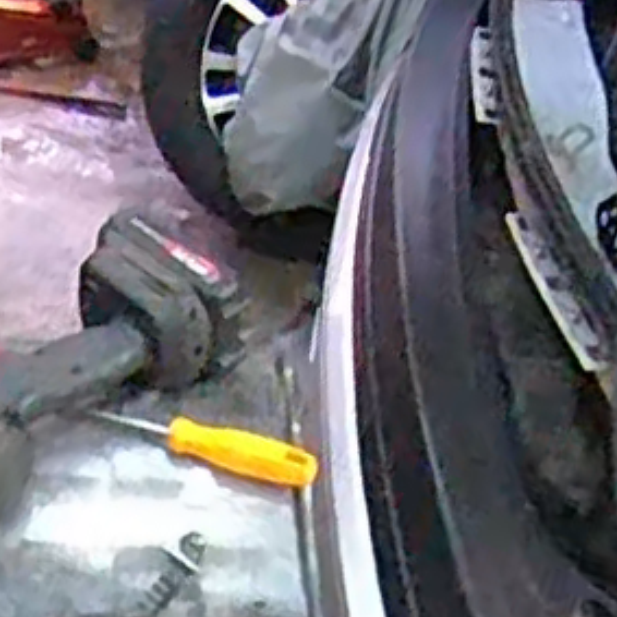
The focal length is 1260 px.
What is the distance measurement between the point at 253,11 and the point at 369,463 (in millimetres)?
904

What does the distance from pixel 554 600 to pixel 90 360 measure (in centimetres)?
59.4

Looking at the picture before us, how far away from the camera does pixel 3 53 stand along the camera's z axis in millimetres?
2527

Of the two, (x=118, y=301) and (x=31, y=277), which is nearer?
(x=118, y=301)

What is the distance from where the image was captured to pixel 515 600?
3.829 feet

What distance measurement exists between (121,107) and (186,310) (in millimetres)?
1864

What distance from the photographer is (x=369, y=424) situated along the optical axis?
1.415 metres

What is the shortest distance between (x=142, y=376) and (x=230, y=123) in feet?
4.303

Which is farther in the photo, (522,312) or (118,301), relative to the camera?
(522,312)

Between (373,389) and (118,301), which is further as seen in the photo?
(373,389)

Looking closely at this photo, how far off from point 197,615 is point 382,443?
30.05 inches

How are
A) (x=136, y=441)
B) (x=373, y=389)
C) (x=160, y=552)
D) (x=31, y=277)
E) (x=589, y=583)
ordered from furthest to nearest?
(x=31, y=277)
(x=373, y=389)
(x=589, y=583)
(x=136, y=441)
(x=160, y=552)

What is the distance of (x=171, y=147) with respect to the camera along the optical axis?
2.167 m

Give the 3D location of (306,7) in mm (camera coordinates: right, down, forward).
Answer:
(-4, -476, 2001)

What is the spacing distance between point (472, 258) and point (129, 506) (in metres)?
0.816

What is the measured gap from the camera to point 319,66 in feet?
6.386

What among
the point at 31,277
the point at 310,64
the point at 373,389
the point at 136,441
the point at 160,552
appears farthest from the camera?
the point at 31,277

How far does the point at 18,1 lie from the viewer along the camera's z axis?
257.5 centimetres

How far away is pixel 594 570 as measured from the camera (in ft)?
3.819

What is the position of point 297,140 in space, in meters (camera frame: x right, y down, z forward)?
(-0.018, -0.266, 2.008)

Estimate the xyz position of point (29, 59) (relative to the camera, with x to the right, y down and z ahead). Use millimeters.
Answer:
(-574, -513, 2558)

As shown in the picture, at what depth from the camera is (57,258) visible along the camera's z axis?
2289 mm

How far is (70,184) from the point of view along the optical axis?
2335 millimetres
